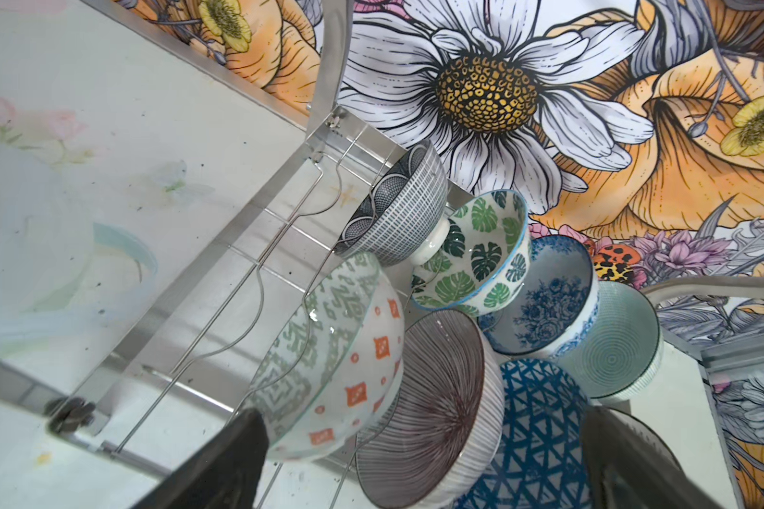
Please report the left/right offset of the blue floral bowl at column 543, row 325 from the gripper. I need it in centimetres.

right by 11.9 centimetres

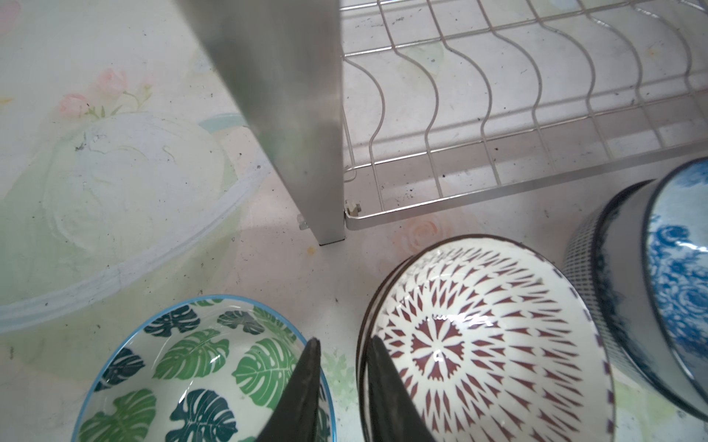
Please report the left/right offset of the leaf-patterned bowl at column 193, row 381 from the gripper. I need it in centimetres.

left by 9.5 centimetres

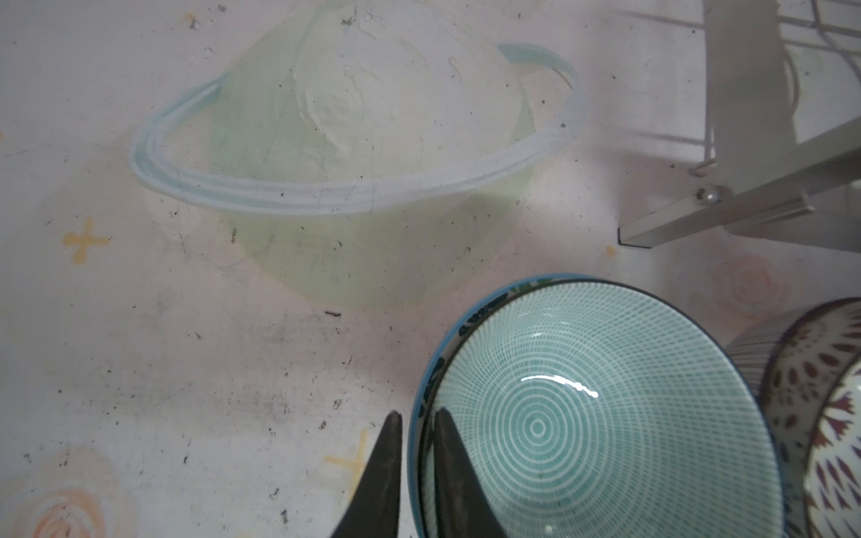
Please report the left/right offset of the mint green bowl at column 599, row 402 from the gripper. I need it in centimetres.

right by 7.4 centimetres

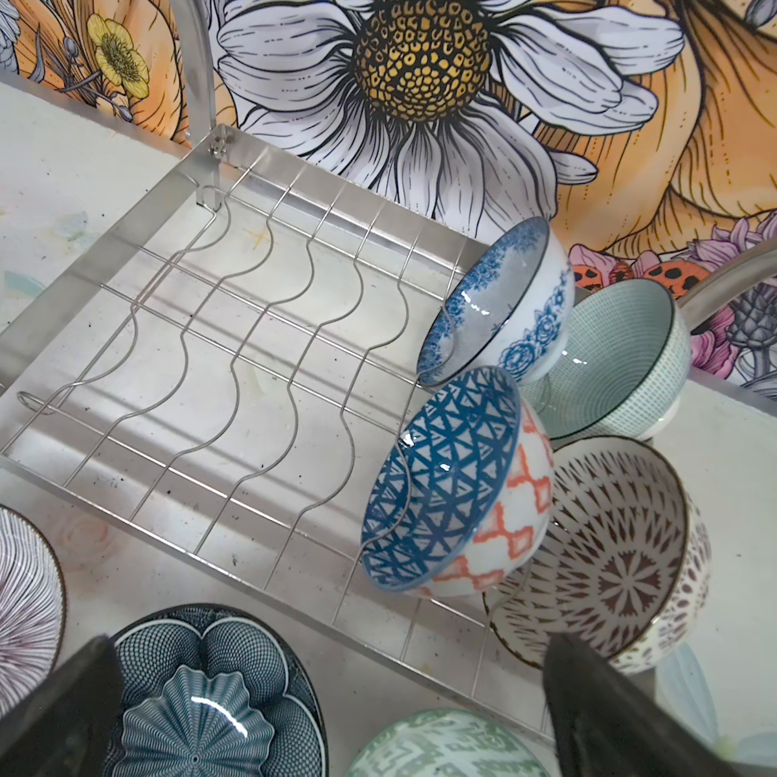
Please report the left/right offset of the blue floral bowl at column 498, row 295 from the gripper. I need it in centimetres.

right by 12.7 centimetres

